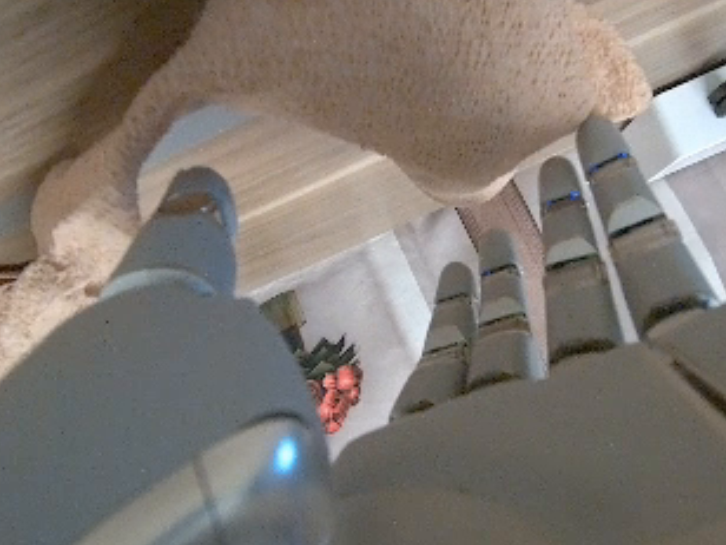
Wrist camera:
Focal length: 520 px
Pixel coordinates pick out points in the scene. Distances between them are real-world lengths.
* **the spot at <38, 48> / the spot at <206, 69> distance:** 4.1 centimeters
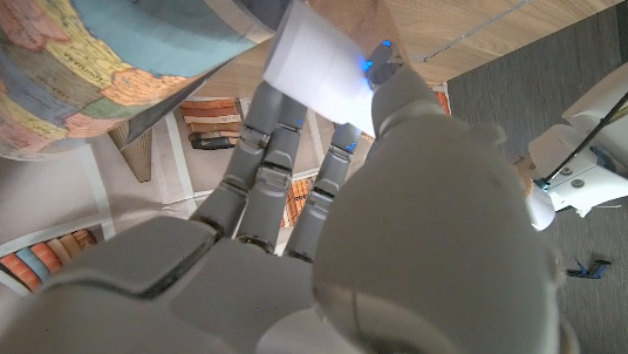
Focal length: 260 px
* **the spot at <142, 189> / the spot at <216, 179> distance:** 14.2 centimeters
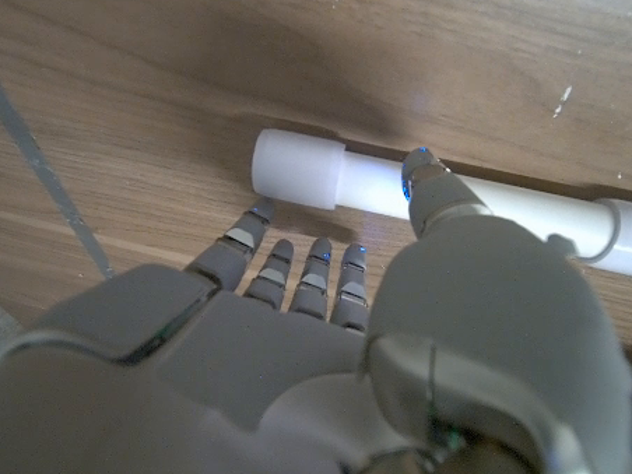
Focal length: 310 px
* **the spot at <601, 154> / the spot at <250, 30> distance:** 17.6 centimeters
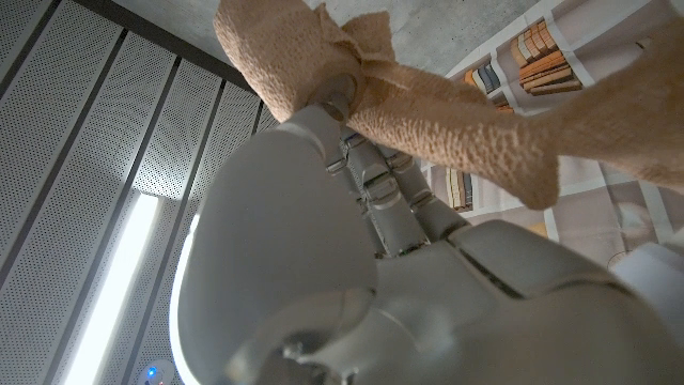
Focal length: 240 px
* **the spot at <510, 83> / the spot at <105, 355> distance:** 149.1 centimeters
